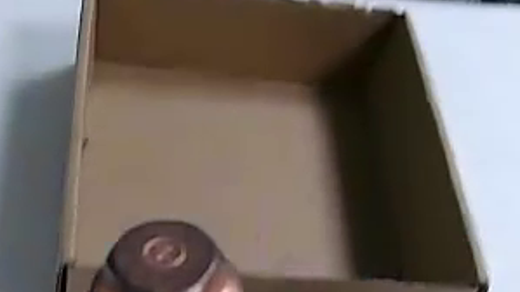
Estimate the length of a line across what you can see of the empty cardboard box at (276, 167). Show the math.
Physical span ≈ 15.1 cm
Endpoints: (69, 140), (459, 192)
Apparent span = sqrt((459 - 69)^2 + (192 - 140)^2) = 393 px
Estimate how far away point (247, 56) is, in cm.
38.6
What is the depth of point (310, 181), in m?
0.36
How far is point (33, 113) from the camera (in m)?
0.36
